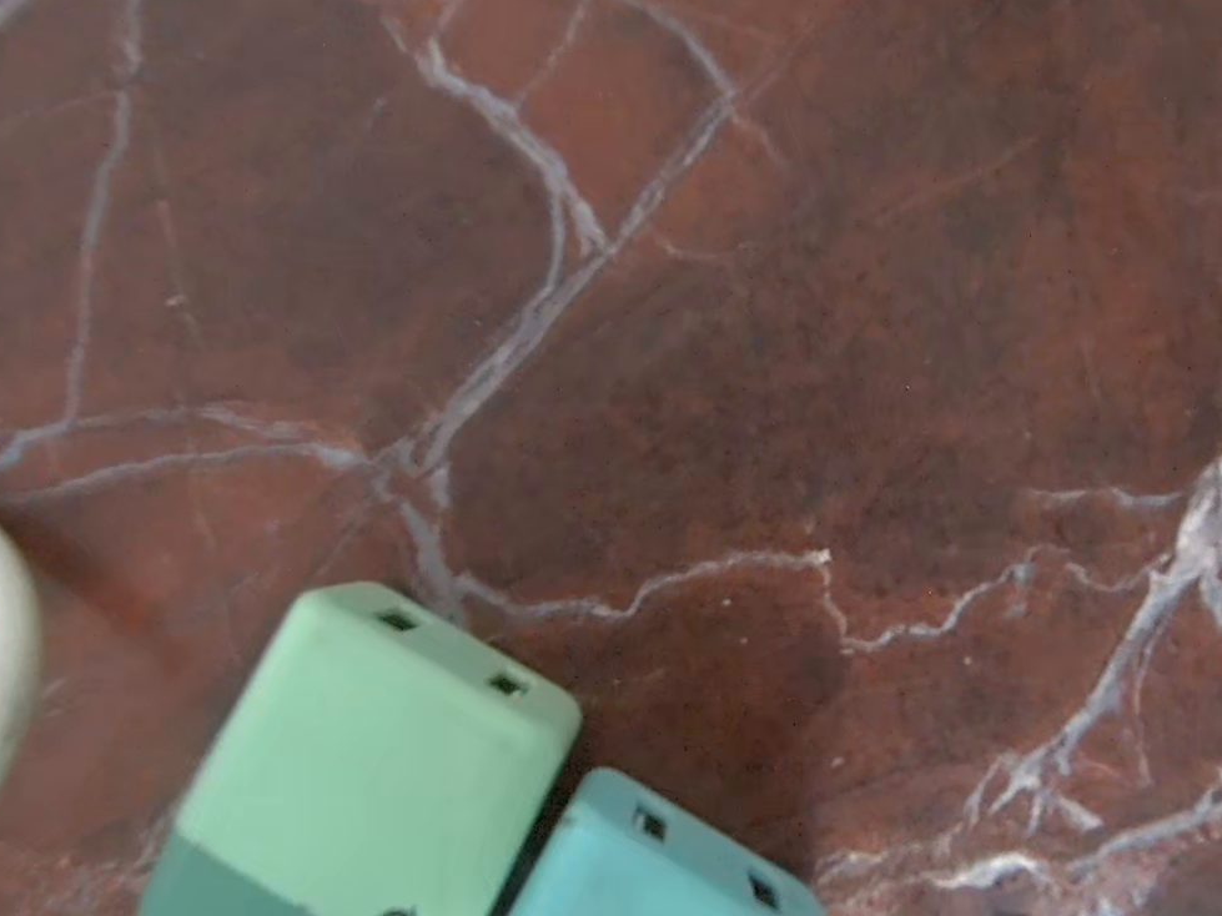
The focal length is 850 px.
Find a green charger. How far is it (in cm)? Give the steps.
Location: (368, 791)
Edge pixels: (216, 741), (501, 889)
Apparent span = √((501 − 216)² + (889 − 741)²) = 321 px
Real span ≈ 4.1 cm
Distance = focal length × real span ÷ apparent span = 850 × 4.1 ÷ 321 = 10.9 cm
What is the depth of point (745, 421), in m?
0.134
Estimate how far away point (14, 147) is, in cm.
13.9
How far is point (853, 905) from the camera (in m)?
0.130
